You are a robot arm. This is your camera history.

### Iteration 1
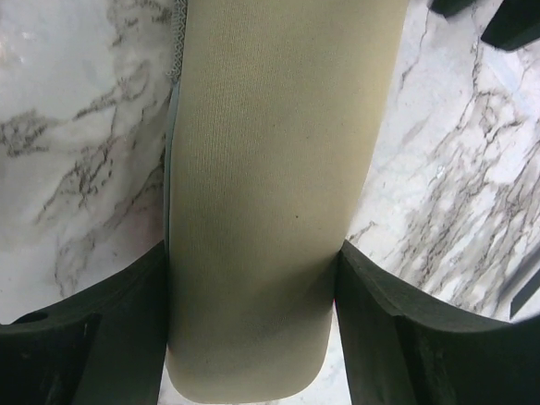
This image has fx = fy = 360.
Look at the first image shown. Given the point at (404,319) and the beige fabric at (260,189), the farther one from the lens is the beige fabric at (260,189).

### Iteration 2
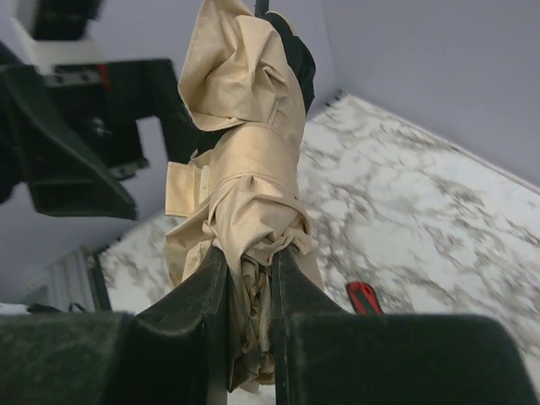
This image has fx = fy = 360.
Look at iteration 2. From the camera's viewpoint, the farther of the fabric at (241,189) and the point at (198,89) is the point at (198,89).
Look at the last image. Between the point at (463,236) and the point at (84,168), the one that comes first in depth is the point at (84,168).
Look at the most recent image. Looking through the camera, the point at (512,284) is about fifty centimetres away.
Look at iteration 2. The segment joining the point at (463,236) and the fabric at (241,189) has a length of fifty-five centimetres.
